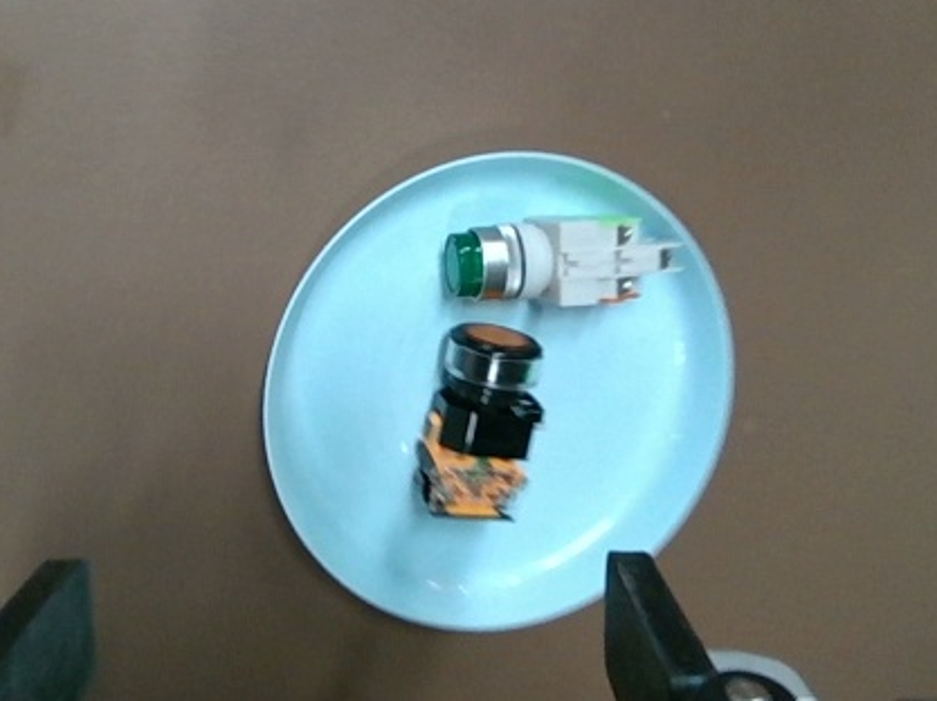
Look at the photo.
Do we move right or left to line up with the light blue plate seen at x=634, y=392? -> right
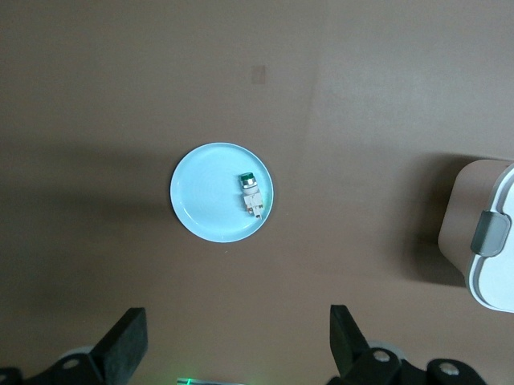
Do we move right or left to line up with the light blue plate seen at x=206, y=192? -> left
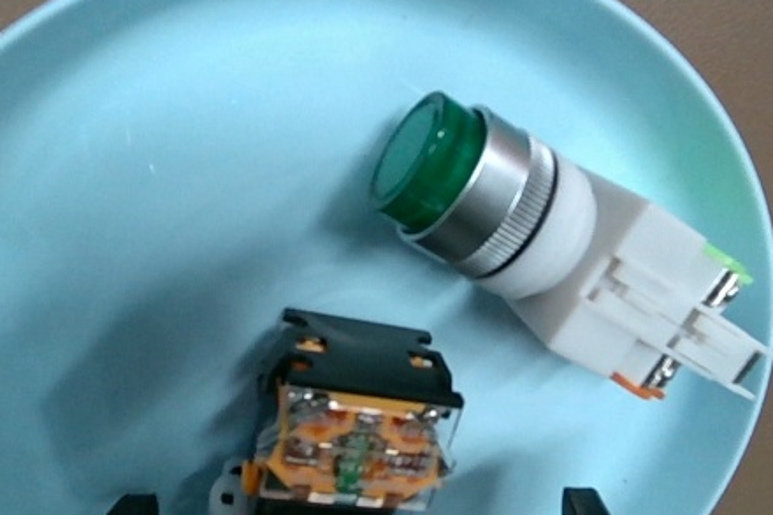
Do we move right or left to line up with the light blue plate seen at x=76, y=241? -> left
